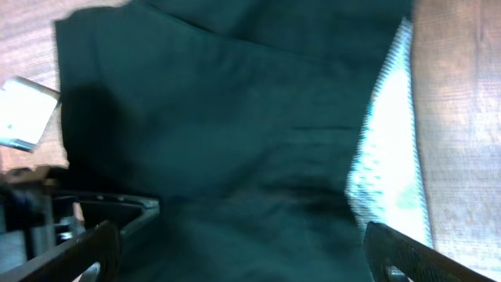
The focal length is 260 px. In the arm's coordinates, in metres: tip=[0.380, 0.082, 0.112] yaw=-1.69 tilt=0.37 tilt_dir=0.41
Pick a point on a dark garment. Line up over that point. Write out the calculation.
Dark garment: pixel (216, 87)
Spot straight below the gripper: (276, 167)
Gap right in the picture: about -0.051 m
Gap up in the picture: about 0.065 m
Picture right, in the arm's axes = (cos(yaw), sin(yaw)) = (cos(-1.69), sin(-1.69)) = (-0.119, -0.993)
Picture up, in the arm's axes = (-sin(yaw), cos(yaw)) = (0.993, -0.119)
Move = gap right * picture right + gap up * picture up = -0.051 * (-0.119, -0.993) + 0.065 * (0.993, -0.119) = (0.071, 0.043) m
Target = tip + move = (0.380, 0.082) + (0.071, 0.043) = (0.451, 0.125) m
Length of the move = sqrt(0.071^2 + 0.043^2) = 0.083 m
Lined up already (within 0.02 m)? 0.083 >= 0.02, so no
